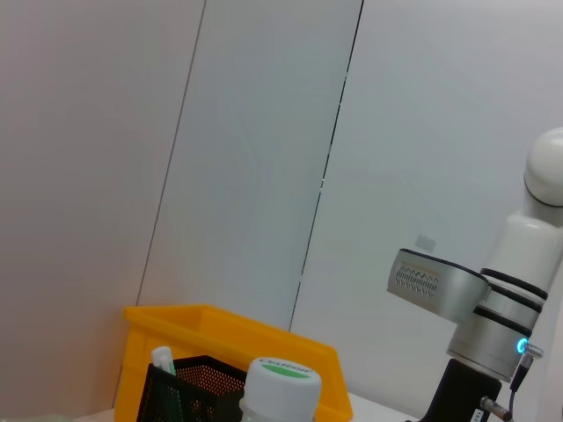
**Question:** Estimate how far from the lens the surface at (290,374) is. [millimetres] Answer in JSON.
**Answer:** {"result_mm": 228}

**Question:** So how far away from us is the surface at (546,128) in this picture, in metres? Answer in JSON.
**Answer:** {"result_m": 0.819}

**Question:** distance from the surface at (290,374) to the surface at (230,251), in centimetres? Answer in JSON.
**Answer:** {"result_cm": 51.9}

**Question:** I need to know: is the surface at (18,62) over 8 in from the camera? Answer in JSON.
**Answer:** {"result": true}

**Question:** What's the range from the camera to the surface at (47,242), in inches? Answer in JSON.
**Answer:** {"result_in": 18.9}

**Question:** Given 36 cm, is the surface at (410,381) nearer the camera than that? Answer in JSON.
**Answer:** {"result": false}

